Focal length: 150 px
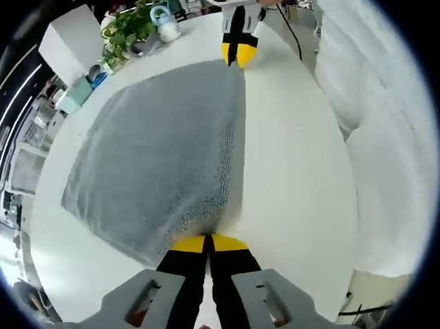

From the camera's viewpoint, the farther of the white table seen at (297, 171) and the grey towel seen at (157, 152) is the grey towel.
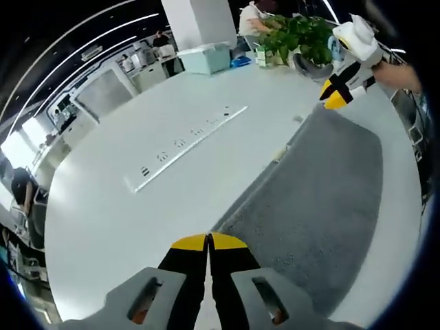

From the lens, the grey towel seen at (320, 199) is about 0.142 metres away.
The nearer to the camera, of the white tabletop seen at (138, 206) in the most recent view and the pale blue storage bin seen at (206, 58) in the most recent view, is the white tabletop.
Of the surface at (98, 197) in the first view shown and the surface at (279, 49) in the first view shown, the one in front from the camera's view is the surface at (98, 197) in the first view shown.
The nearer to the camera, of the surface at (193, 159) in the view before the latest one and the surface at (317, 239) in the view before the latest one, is the surface at (317, 239) in the view before the latest one.
